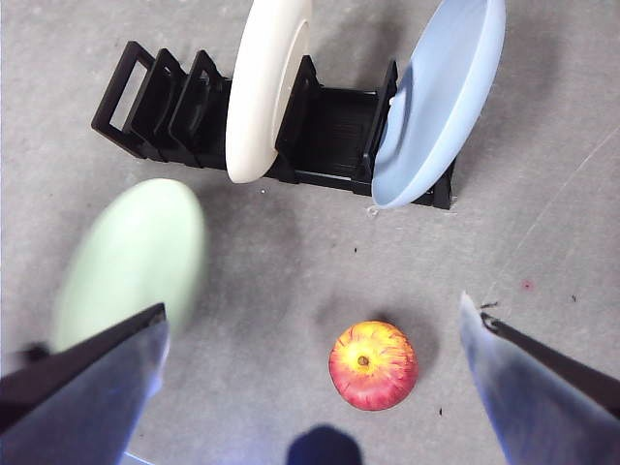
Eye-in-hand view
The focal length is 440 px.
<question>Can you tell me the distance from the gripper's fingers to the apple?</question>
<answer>~0.230 meters</answer>
